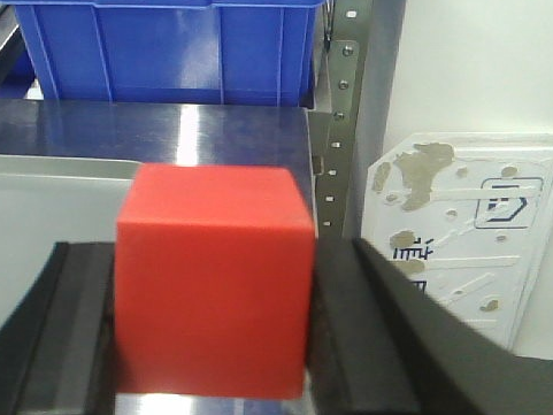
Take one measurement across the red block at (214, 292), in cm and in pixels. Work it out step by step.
Real size ≈ 3.4 cm
Edges: (114, 290), (310, 295)
Apparent size = √((310 - 114)² + (295 - 290)²) = 196 px
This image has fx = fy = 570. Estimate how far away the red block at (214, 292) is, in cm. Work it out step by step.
Distance from the camera = focal length × real size / apparent size = 570 × 3.4 / 196 = 9.9 cm
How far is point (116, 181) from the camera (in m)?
0.532
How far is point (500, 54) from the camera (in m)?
0.838
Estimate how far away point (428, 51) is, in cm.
84.6
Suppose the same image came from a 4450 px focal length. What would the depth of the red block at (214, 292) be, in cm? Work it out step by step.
Distance from the camera = focal length × real size / apparent size = 4450 × 3.4 / 196 = 77.2 cm
